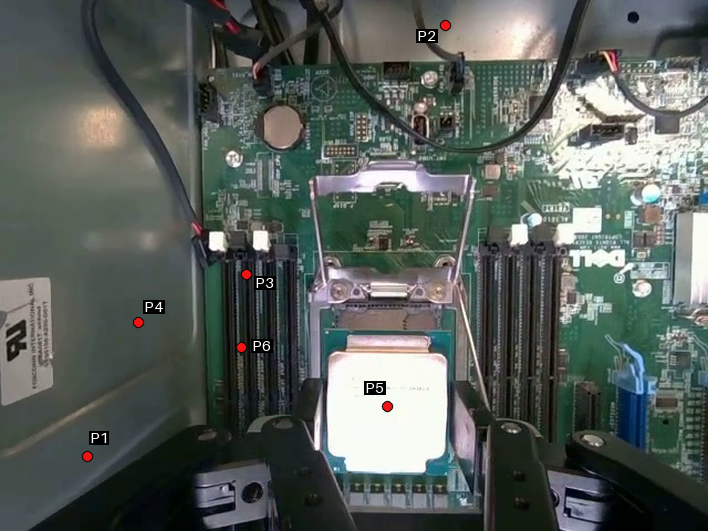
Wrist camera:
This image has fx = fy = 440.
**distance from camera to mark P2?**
About 21.7 centimeters from the camera.

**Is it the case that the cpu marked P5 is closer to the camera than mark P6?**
Yes.

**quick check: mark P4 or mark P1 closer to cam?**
Mark P1, by the look of it.

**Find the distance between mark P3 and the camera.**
Estimated at 21.1 centimeters.

